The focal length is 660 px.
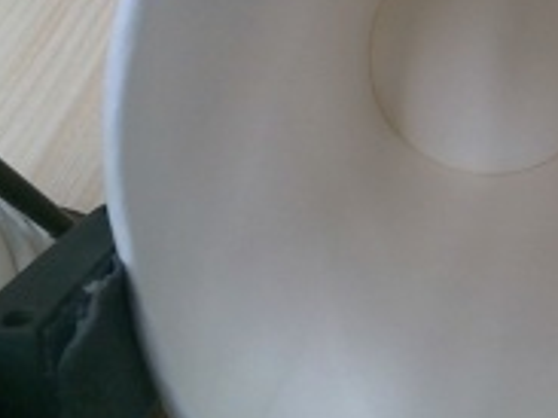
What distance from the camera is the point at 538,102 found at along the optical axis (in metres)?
0.12

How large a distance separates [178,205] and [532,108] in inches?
2.75

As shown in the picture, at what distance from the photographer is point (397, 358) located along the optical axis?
0.09 m

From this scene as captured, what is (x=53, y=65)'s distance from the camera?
10.49 inches

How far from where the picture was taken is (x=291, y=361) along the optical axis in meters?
0.09

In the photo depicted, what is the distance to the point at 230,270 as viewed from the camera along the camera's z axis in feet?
0.29

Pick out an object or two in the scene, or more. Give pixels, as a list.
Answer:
- cup (504, 190)

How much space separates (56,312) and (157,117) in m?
0.02

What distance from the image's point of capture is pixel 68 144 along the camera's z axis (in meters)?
0.25

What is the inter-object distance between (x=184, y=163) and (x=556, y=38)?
0.229ft

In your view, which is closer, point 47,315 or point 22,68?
point 47,315

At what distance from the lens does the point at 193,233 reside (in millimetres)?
84

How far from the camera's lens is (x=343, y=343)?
0.09 m

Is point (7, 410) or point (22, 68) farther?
point (22, 68)

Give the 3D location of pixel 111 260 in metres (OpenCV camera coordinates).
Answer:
(-0.018, 0.006, 0.078)

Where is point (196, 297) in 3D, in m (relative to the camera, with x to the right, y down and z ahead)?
(-0.010, 0.011, 0.084)

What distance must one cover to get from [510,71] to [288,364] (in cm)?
6.6
